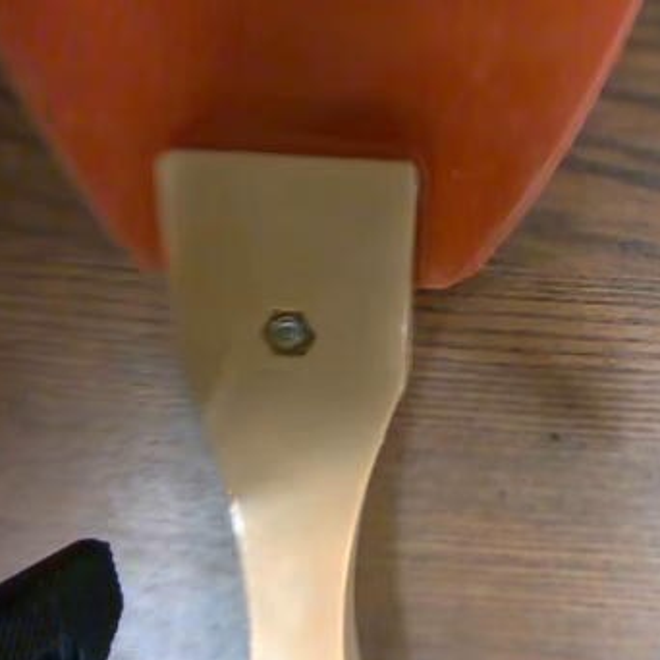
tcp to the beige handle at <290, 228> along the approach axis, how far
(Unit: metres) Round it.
0.01 metres along the approach axis.

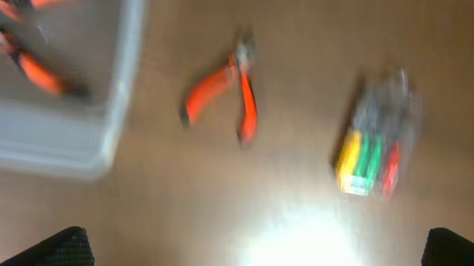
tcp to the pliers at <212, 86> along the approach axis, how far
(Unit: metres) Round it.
0.27 metres along the approach axis.

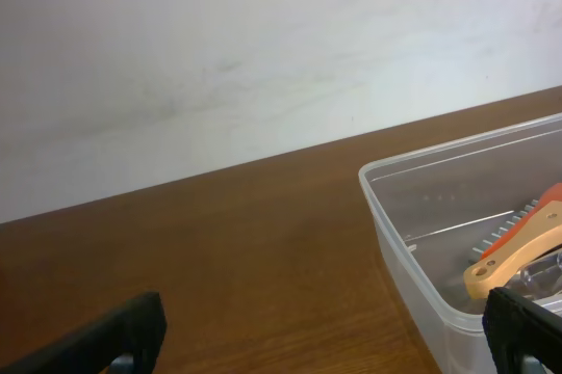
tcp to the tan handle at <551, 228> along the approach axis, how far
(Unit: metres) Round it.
0.17 metres along the approach axis.

